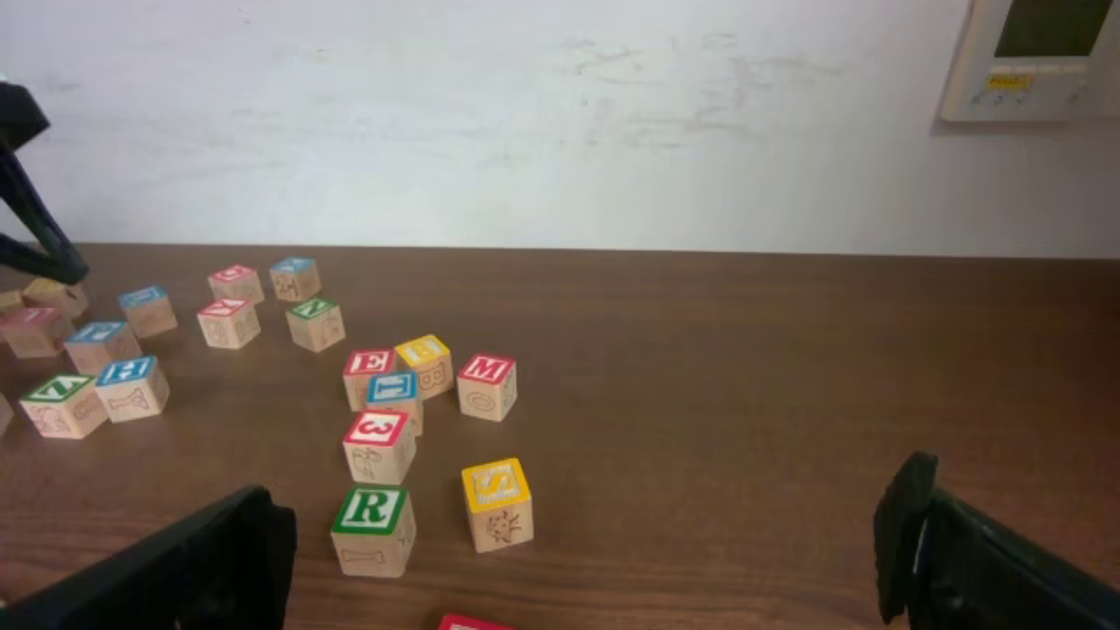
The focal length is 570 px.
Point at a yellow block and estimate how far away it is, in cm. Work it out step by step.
Location: (496, 483)
Endpoints: (465, 492), (523, 478)
Span in the image = √((523 − 465)² + (492 − 478)²) = 60 px
Real span ≈ 3.0 cm
Distance = focal length × real span ÷ span in the image = 570 × 3.0 ÷ 60 = 28.5 cm
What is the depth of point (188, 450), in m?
0.356
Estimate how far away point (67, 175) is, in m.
0.627
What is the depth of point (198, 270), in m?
0.593
